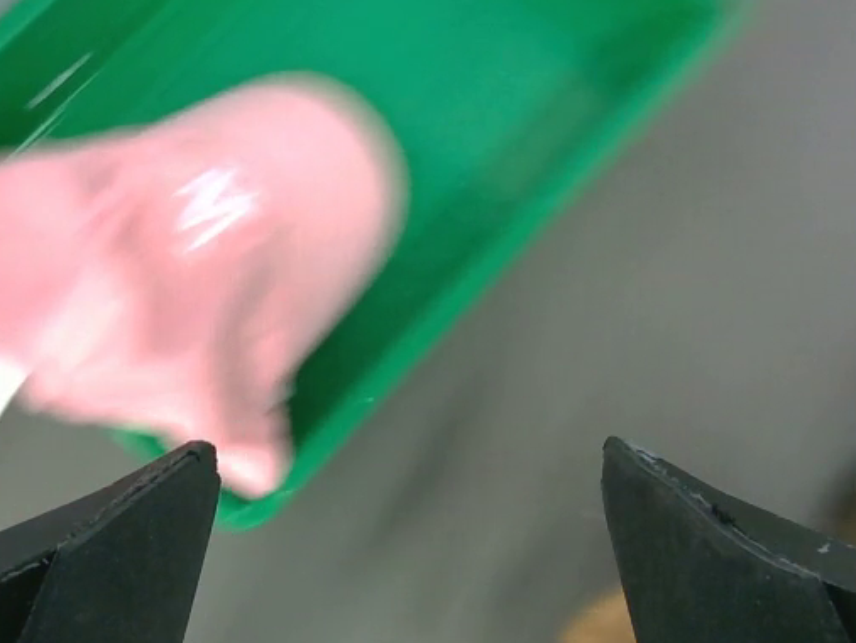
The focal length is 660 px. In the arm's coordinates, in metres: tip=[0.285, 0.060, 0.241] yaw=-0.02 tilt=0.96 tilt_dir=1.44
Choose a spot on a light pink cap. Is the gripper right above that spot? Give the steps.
Light pink cap: at (176, 252)
Where the gripper would land: (354, 435)
Gap right in the image ≈ -0.077 m
Gap up in the image ≈ 0.075 m
Image right, in the arm's axes = (cos(yaw), sin(yaw)) = (cos(-0.02), sin(-0.02)) = (1.000, -0.020)
Image up, in the arm's axes = (-sin(yaw), cos(yaw)) = (0.020, 1.000)
Move = gap right × image right + gap up × image up = -0.077 × (1.000, -0.020) + 0.075 × (0.020, 1.000) = (-0.075, 0.077) m
New position = tip + move = (0.285, 0.060) + (-0.075, 0.077) = (0.210, 0.137) m
Length of the move = √((-0.075)² + 0.077²) = 0.107 m
Lined up (within 0.02 m)? 0.107 ≥ 0.02, so no
